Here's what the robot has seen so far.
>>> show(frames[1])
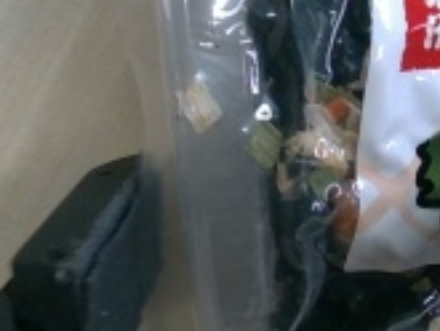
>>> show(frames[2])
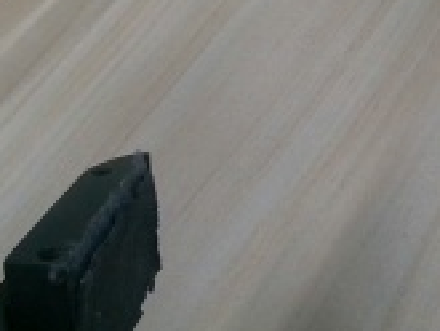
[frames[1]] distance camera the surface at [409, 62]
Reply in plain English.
It's roughly 8.1 centimetres from the lens.
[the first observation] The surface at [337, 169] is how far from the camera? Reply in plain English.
The surface at [337, 169] sits about 8.3 centimetres away.
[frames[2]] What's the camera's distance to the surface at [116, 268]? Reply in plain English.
Maybe 8.0 centimetres.
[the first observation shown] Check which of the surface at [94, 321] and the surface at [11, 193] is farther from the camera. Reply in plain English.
The surface at [11, 193] is the more distant one.
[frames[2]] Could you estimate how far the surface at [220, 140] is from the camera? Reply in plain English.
Close to 16.6 centimetres.
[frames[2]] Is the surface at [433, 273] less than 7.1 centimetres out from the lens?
No
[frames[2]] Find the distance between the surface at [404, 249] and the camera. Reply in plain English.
Estimated at 15.0 centimetres.
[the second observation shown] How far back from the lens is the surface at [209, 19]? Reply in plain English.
The surface at [209, 19] sits about 18.4 centimetres away.
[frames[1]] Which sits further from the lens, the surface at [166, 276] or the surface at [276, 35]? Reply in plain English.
The surface at [166, 276].
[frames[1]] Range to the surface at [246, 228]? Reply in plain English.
Approximately 8.8 centimetres.
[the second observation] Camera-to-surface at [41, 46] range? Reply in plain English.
I'd say 18.1 centimetres.
